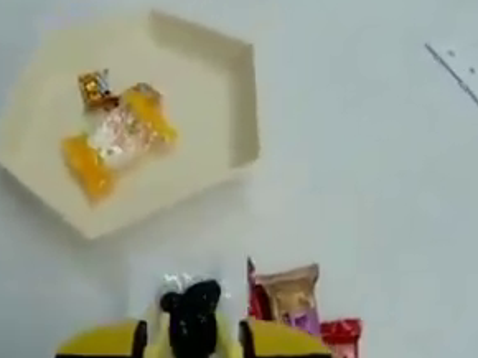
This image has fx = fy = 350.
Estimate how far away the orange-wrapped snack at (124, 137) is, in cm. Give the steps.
Real span ≈ 8.0 cm
Endpoints: (77, 174), (161, 108)
Span in the image = √((161 − 77)² + (174 − 108)²) = 107 px
Distance = focal length × real span ÷ span in the image = 350 × 8.0 ÷ 107 = 26.2 cm
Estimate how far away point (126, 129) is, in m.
0.248
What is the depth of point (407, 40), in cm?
34.0
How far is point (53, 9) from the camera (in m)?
0.380
